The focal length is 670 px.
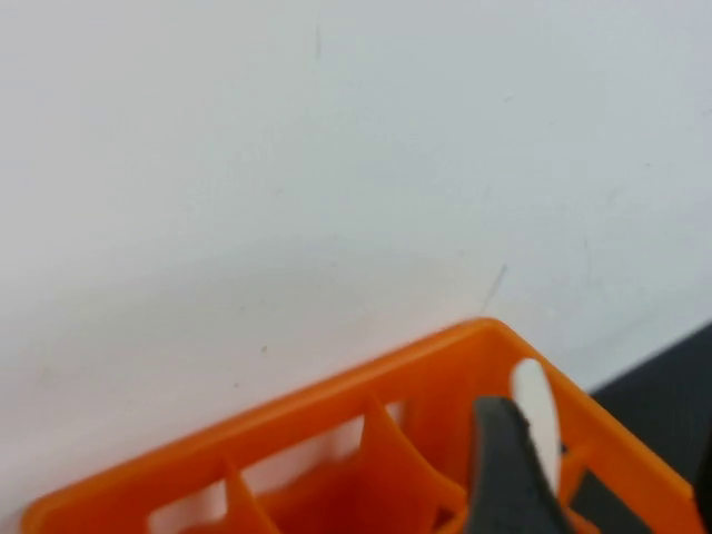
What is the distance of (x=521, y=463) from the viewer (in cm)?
8.7

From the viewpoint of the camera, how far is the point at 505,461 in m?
0.09

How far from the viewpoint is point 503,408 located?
0.10 m

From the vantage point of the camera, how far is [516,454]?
9.0 centimetres

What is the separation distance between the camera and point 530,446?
0.09 m

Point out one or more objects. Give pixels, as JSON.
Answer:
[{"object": "holder", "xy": [334, 413]}]
